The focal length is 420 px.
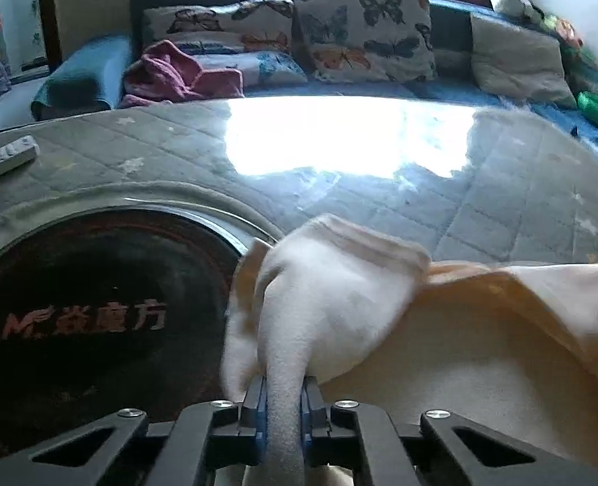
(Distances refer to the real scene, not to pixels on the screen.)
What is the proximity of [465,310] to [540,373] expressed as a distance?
56mm

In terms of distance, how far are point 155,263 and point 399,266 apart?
0.160 metres

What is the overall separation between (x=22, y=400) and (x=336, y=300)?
179mm

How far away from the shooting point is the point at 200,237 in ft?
0.976

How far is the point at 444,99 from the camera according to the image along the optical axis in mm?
1561

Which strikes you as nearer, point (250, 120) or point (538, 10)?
point (250, 120)

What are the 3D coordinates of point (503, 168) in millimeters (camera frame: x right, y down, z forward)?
(222, -84, 414)

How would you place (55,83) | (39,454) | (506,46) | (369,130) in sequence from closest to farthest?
1. (39,454)
2. (369,130)
3. (55,83)
4. (506,46)

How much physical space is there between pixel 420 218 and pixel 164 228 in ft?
0.649

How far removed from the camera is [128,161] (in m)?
0.373

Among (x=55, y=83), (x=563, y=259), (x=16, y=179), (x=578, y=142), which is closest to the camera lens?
(x=563, y=259)

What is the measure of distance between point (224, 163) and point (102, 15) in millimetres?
1651

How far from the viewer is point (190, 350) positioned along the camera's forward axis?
0.222 m

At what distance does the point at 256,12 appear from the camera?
1.501 metres

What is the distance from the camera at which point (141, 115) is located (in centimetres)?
46.0

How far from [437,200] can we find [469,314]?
0.155 metres

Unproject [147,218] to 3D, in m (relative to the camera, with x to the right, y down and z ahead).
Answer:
(-0.117, -0.021, 0.311)

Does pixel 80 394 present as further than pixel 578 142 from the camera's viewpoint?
No

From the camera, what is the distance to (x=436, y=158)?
0.411m

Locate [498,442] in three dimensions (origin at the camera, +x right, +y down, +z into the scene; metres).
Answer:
(0.045, 0.043, 0.078)

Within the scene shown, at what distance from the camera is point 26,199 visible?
0.325 metres

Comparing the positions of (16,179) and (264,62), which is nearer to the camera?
(16,179)

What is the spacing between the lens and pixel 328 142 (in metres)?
0.418
